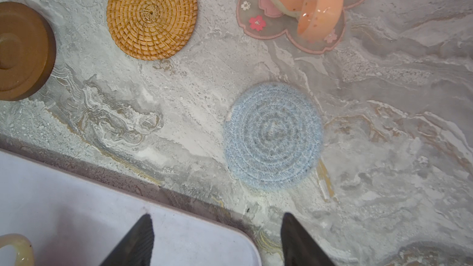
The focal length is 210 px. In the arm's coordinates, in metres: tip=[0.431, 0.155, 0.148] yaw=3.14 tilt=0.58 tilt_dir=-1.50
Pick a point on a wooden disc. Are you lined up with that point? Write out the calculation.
Wooden disc: pixel (9, 52)
Going straight down, the gripper lands at: (220, 173)
Gap right in the image ≈ -0.254 m
Gap up in the image ≈ 0.130 m
Image right, in the arm's axes = (cos(yaw), sin(yaw)) = (cos(3.14), sin(3.14)) = (-1.000, 0.002)
Image up, in the arm's axes = (-sin(yaw), cos(yaw)) = (-0.002, -1.000)
Move = gap right × image right + gap up × image up = -0.254 × (-1.000, 0.002) + 0.130 × (-0.002, -1.000) = (0.254, -0.131) m
Goal = tip + move = (0.431, 0.155) + (0.254, -0.131) = (0.685, 0.024) m
Distance to move = √(0.254² + (-0.131)²) = 0.286 m
Lined up (within 0.02 m)? 0.286 ≥ 0.02, so no
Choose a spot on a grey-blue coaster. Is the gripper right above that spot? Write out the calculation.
Grey-blue coaster: pixel (273, 132)
Going straight down, the gripper lands at: (220, 173)
Gap right in the image ≈ 0.057 m
Gap up in the image ≈ 0.042 m
Image right, in the arm's axes = (cos(yaw), sin(yaw)) = (cos(3.14), sin(3.14)) = (-1.000, 0.002)
Image up, in the arm's axes = (-sin(yaw), cos(yaw)) = (-0.002, -1.000)
Move = gap right × image right + gap up × image up = 0.057 × (-1.000, 0.002) + 0.042 × (-0.002, -1.000) = (-0.057, -0.042) m
Goal = tip + move = (0.431, 0.155) + (-0.057, -0.042) = (0.374, 0.113) m
Distance to move = √((-0.057)² + (-0.042)²) = 0.071 m
Lined up (within 0.02 m)? 0.071 ≥ 0.02, so no
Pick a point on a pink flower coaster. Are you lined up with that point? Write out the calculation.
Pink flower coaster: pixel (263, 22)
Going straight down, the gripper lands at: (220, 173)
Gap right in the image ≈ 0.048 m
Gap up in the image ≈ 0.156 m
Image right, in the arm's axes = (cos(yaw), sin(yaw)) = (cos(3.14), sin(3.14)) = (-1.000, 0.002)
Image up, in the arm's axes = (-sin(yaw), cos(yaw)) = (-0.002, -1.000)
Move = gap right × image right + gap up × image up = 0.048 × (-1.000, 0.002) + 0.156 × (-0.002, -1.000) = (-0.048, -0.156) m
Goal = tip + move = (0.431, 0.155) + (-0.048, -0.156) = (0.383, -0.001) m
Distance to move = √((-0.048)² + (-0.156)²) = 0.163 m
Lined up (within 0.02 m)? 0.163 ≥ 0.02, so no
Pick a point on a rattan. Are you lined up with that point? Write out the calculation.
Rattan: pixel (151, 13)
Going straight down, the gripper lands at: (220, 173)
Gap right in the image ≈ -0.080 m
Gap up in the image ≈ 0.168 m
Image right, in the arm's axes = (cos(yaw), sin(yaw)) = (cos(3.14), sin(3.14)) = (-1.000, 0.002)
Image up, in the arm's axes = (-sin(yaw), cos(yaw)) = (-0.002, -1.000)
Move = gap right × image right + gap up × image up = -0.080 × (-1.000, 0.002) + 0.168 × (-0.002, -1.000) = (0.080, -0.168) m
Goal = tip + move = (0.431, 0.155) + (0.080, -0.168) = (0.511, -0.013) m
Distance to move = √(0.080² + (-0.168)²) = 0.186 m
Lined up (within 0.02 m)? 0.186 ≥ 0.02, so no
